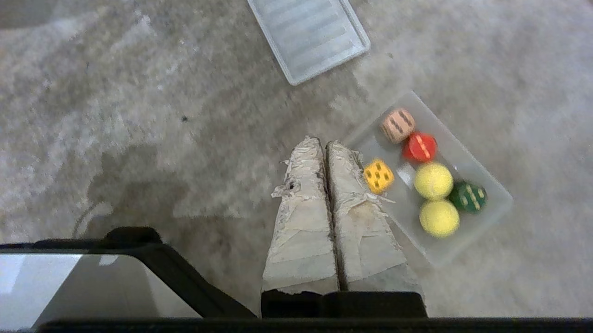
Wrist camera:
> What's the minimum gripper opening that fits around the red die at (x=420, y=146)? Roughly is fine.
approximately 6 cm
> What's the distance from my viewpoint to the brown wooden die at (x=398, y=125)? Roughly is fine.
approximately 53 cm
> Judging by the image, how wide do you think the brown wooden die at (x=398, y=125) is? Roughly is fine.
approximately 6 cm
